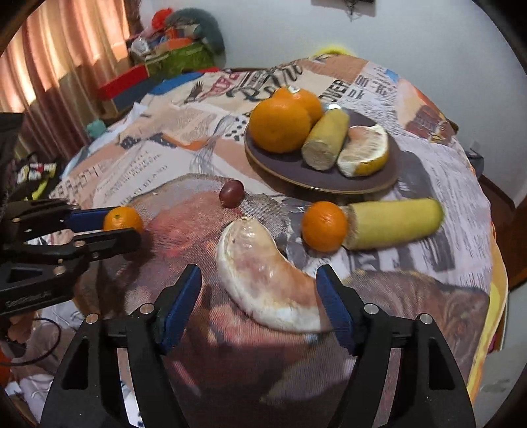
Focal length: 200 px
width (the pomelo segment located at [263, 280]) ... 4.2 cm
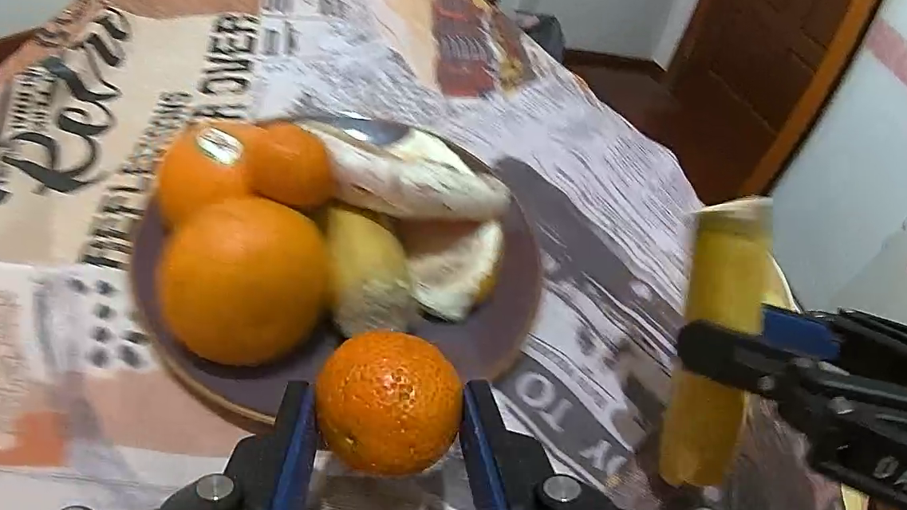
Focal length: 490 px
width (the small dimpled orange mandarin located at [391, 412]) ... 3.4 cm
